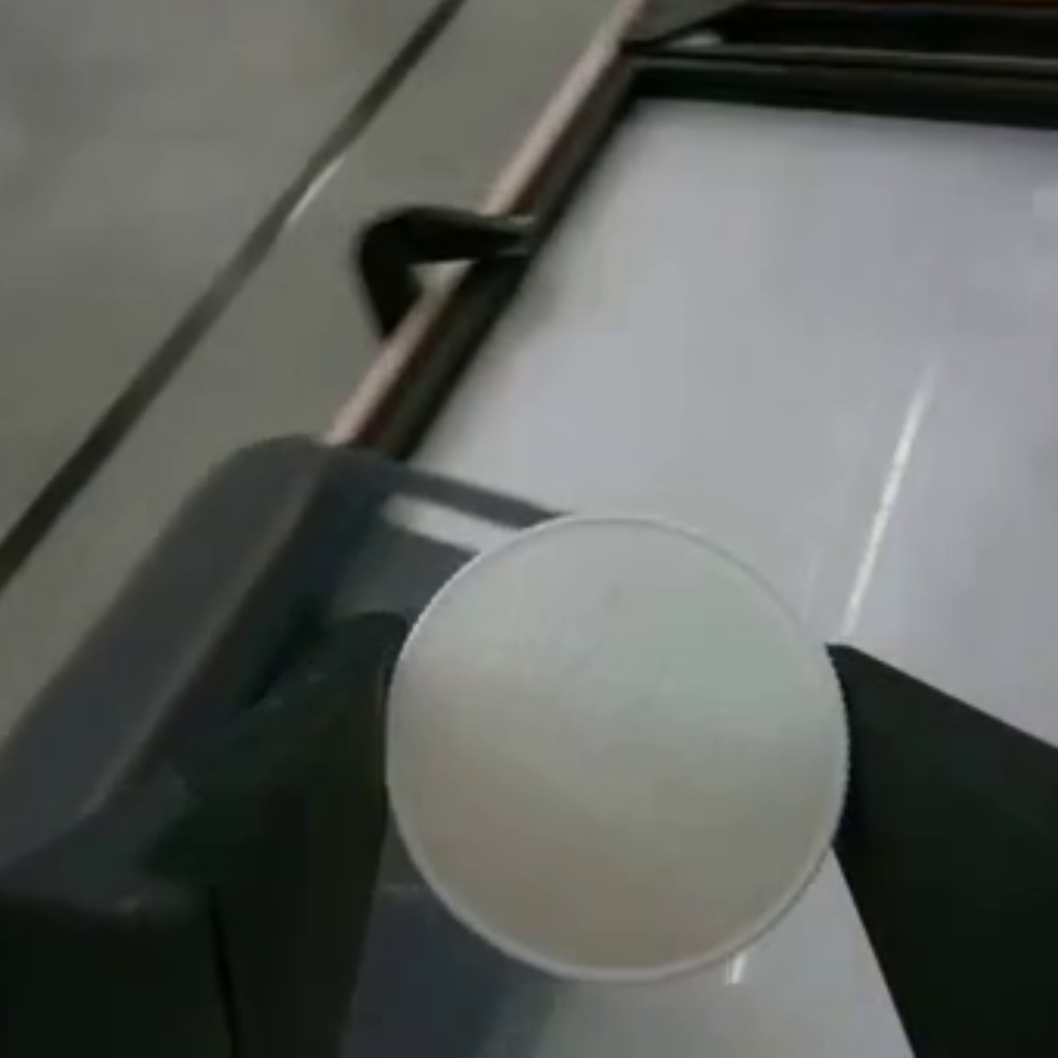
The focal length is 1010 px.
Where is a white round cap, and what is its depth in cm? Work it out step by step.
Pixel: (618, 743)
Endpoints: (617, 519), (617, 978)
Size in pixels = 978 − 519 = 459 px
True size ≈ 4.2 cm
Depth = focal length × true size ÷ size in pixels = 1010 × 4.2 ÷ 459 = 9.2 cm
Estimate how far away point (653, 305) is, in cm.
40.0
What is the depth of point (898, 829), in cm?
8.5
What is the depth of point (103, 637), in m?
0.262
